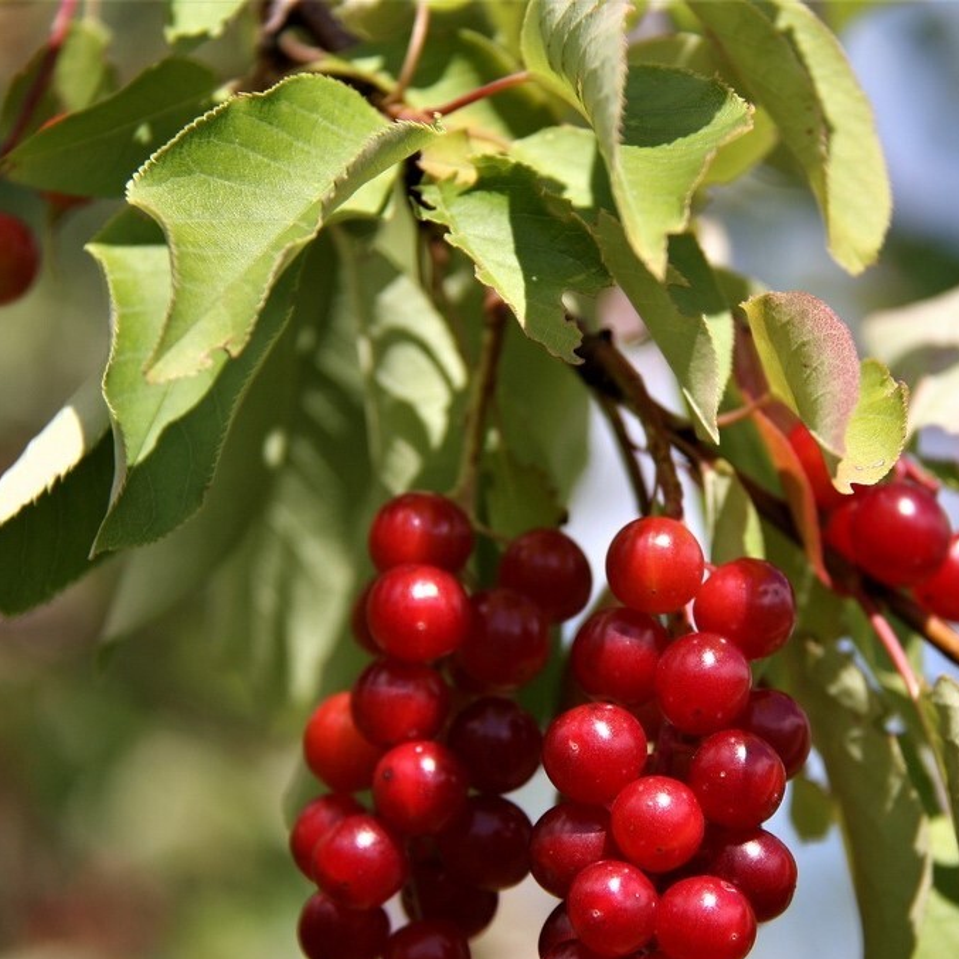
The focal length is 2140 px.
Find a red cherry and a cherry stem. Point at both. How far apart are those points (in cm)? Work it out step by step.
Red cherry: pixel (421, 533), depth ≈ 19.5 cm
Cherry stem: pixel (482, 401), depth ≈ 20.6 cm
Gap in the image plane ≈ 1.4 cm
Depth gap = 20.6 − 19.5 = 1.1 cm
Distance = √(gap in the image plane² + depth gap²) = √(1.4² + 1.1²) = 1.8 cm
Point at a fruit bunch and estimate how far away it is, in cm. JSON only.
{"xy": [666, 798], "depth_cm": 17.8}
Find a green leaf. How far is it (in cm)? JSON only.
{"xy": [883, 874], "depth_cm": 20.8}
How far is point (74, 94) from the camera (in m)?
0.231
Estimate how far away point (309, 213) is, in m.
0.174
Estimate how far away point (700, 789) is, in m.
0.181
